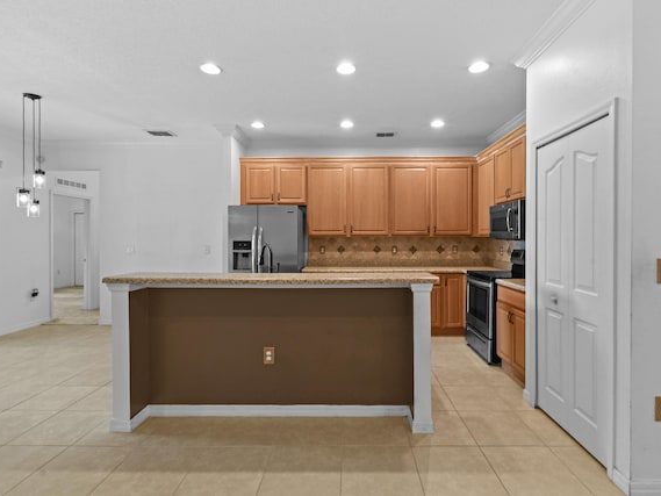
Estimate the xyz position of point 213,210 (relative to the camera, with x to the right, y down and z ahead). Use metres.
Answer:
(-1.67, -0.53, 5.94)

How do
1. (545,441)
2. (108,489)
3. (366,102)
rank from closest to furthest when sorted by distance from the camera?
(108,489), (545,441), (366,102)

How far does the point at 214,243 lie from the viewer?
5.93 m

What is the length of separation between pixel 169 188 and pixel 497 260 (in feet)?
15.3

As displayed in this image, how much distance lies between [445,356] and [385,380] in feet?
6.03

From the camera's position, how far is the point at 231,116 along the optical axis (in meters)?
4.77

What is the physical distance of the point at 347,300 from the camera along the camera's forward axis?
114 inches

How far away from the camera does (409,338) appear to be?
2861mm

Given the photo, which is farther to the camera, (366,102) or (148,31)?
(366,102)

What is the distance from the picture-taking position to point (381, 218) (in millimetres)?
5572

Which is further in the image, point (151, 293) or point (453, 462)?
point (151, 293)

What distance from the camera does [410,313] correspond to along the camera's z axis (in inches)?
111

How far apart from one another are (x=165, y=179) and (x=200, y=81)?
2563 mm

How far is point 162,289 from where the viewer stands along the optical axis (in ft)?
9.61

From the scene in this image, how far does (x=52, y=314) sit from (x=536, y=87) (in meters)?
7.01

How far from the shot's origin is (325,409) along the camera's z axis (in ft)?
9.54

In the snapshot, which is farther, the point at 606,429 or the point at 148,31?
the point at 148,31

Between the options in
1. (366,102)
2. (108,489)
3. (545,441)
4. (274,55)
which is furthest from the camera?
(366,102)

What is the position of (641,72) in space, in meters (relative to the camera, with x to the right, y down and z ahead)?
(1.48, -0.83, 1.95)

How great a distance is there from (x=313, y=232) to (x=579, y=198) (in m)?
3.59

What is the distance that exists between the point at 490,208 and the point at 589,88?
2.49 m

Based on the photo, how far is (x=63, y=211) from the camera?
36.0ft

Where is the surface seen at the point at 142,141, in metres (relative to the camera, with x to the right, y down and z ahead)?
(-2.65, -1.50, 5.88)
